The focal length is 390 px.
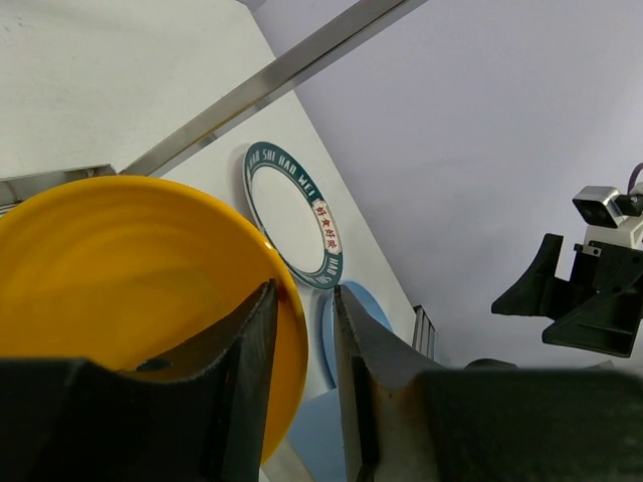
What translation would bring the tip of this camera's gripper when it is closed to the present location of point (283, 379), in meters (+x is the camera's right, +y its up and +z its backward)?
(-0.009, -0.039, -0.015)

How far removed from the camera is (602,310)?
1.221ft

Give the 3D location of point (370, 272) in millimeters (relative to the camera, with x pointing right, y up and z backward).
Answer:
(89, -51, -697)

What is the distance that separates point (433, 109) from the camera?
0.747 metres

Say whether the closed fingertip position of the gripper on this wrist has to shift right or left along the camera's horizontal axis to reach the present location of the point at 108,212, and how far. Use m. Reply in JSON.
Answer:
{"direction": "left", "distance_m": 0.074}

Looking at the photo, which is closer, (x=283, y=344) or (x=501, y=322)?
(x=283, y=344)

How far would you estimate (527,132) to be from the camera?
71.6 centimetres

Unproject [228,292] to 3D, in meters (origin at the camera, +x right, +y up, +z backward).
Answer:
(-0.043, -0.023, -0.183)

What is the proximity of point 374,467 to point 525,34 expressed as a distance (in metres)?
0.805

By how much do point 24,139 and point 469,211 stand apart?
2.386 feet

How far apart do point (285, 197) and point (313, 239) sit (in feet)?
0.224

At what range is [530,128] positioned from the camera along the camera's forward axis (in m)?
0.712

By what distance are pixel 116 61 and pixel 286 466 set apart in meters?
0.363

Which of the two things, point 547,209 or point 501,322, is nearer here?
point 547,209

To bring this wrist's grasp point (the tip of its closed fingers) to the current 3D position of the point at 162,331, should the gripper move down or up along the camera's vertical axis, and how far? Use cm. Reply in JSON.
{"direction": "down", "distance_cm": 2.2}

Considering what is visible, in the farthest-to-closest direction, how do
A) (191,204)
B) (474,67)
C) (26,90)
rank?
1. (474,67)
2. (26,90)
3. (191,204)

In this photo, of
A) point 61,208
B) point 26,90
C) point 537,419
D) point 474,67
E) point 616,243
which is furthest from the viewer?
point 474,67

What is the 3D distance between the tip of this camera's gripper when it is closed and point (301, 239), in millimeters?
359

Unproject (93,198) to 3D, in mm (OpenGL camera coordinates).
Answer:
(-81, 16, -139)

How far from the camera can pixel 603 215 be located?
0.410 meters

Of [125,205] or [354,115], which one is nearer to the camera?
[125,205]

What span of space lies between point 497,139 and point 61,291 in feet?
2.481

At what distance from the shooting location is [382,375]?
0.214 feet

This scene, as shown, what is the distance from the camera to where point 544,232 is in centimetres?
75.9

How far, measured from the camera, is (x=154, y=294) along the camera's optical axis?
17.3 cm

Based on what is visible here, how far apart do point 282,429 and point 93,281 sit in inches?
3.82

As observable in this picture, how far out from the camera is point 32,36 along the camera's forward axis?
28.7cm
